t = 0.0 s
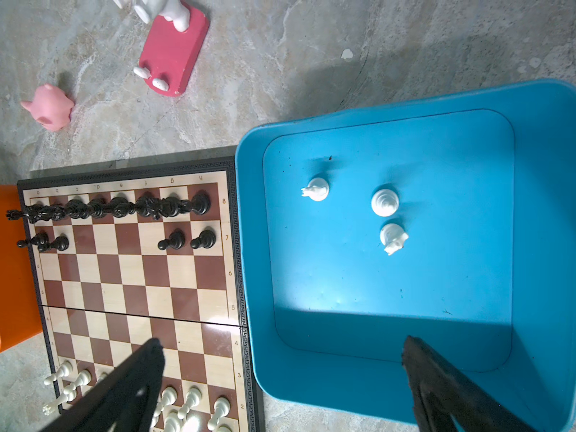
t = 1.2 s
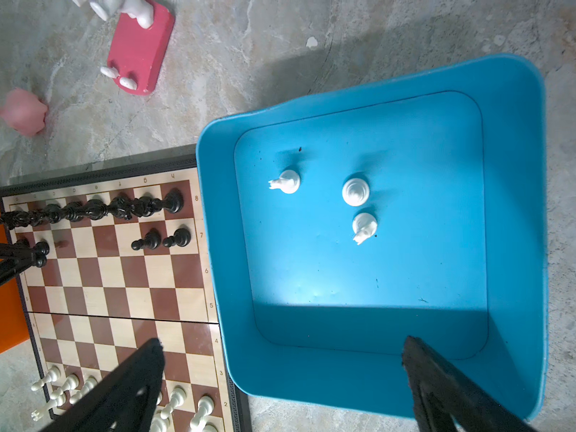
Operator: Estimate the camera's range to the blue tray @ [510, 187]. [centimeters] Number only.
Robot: 14.0
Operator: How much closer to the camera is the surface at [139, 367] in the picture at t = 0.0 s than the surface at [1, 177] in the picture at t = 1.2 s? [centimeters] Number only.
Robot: 21.6
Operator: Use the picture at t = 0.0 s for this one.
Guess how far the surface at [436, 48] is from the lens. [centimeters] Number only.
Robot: 17.5
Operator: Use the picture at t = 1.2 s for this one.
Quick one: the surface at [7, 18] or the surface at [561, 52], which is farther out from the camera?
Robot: surface at [7, 18]
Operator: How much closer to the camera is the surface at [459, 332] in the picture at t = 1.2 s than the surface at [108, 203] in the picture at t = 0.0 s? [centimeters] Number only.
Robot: 4.3
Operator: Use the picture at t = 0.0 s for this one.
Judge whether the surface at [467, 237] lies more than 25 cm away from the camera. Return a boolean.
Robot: false
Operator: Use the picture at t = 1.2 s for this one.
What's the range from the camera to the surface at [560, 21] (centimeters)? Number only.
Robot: 14.9
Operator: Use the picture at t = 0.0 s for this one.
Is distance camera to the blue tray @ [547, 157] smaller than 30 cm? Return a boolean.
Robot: true
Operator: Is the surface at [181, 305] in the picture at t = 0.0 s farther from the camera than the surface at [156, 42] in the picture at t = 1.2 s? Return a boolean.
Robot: true
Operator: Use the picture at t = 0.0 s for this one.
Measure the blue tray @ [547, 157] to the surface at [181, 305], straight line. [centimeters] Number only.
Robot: 29.3
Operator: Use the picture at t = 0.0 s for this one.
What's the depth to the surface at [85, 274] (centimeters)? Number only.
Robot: 26.9
